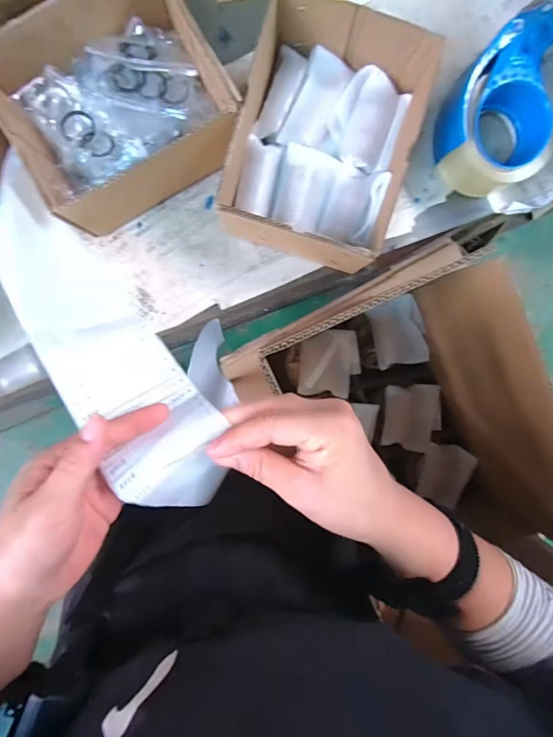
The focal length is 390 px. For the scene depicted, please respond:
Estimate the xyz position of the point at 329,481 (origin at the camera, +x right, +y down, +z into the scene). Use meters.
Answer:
(0.031, 0.067, 0.230)

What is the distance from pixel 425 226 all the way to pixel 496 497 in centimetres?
37.1

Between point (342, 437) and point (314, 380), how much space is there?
33.6cm

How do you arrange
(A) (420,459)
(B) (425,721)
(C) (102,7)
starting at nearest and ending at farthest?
1. (B) (425,721)
2. (C) (102,7)
3. (A) (420,459)

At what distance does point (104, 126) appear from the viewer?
1.187 ft

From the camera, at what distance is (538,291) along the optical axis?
135.1cm

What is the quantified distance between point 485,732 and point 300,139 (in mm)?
457

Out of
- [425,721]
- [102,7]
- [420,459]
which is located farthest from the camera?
[420,459]

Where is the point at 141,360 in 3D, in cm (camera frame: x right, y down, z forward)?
(-10.7, -0.6, 31.2)

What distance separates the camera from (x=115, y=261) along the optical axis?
42.3 centimetres

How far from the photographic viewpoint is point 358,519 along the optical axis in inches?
9.24

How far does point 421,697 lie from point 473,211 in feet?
1.462

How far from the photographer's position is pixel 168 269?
1.411ft

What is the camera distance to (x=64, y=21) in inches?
13.40

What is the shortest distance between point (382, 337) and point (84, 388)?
0.394 meters

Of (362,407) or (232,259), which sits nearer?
(232,259)

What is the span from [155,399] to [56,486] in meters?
0.090

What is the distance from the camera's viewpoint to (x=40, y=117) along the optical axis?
370 millimetres

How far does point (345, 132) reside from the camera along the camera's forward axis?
40.7 cm

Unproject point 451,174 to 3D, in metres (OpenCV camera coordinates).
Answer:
(0.189, -0.209, 0.425)

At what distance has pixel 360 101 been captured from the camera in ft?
1.293

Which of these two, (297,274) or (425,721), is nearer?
(425,721)
